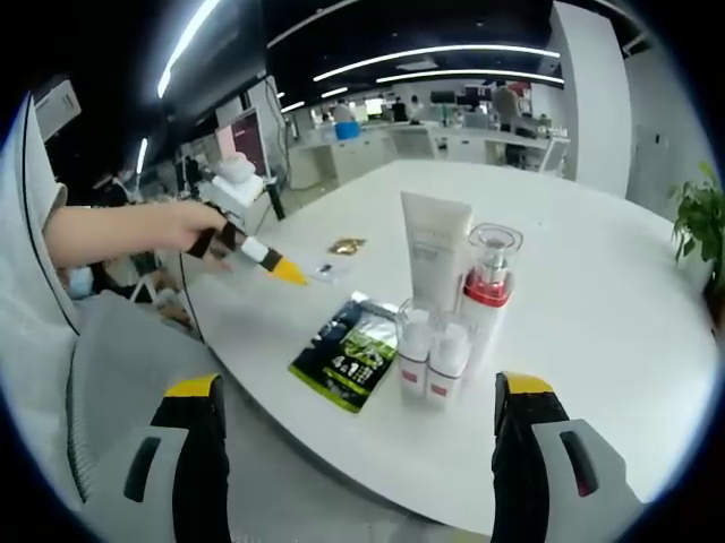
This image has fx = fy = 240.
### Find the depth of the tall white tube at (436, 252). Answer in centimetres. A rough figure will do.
18 cm

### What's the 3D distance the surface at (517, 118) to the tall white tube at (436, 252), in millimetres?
3941 mm

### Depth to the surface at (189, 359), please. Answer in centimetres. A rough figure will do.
32 cm

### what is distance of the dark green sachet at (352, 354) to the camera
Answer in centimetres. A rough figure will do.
29 cm

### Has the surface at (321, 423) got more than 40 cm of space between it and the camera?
No

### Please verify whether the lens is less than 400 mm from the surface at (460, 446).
Yes

